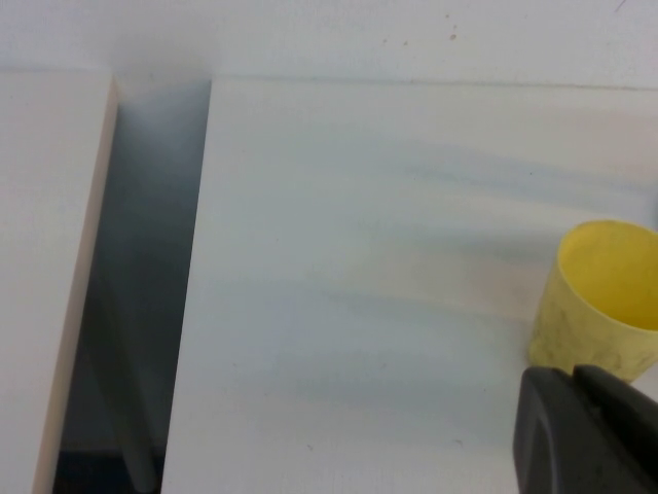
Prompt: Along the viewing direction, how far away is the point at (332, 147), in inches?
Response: 21.4in

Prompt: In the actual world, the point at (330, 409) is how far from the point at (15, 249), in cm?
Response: 26.0cm

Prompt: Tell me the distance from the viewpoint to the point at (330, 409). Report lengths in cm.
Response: 36.8cm

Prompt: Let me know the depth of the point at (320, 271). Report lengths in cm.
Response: 44.2cm

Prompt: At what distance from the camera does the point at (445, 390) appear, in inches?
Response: 15.0in

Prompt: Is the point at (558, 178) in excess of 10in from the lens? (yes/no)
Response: yes

